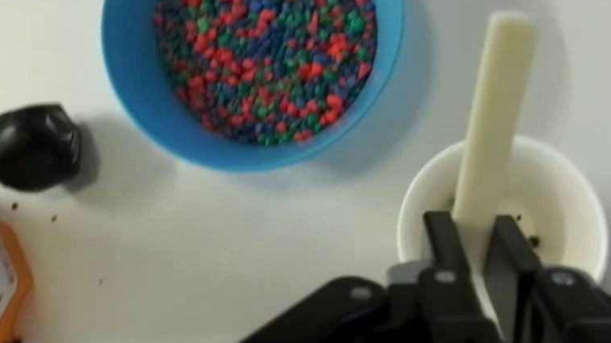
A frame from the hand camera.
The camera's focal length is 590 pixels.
Which of pixel (495, 244) or pixel (2, 157) is the shorter distance from the camera?
pixel (495, 244)
Which of pixel (430, 224) or pixel (588, 119) is the shorter distance from the camera?
pixel (430, 224)
Which of pixel (217, 54) or pixel (516, 294) is the shorter distance from the camera?
pixel (516, 294)
Could you estimate how far pixel (597, 131) is from the camera, in mm? Just the number.
350
Next, the distance between pixel (597, 131) and pixel (2, 157). Use mm. Just the number.
368
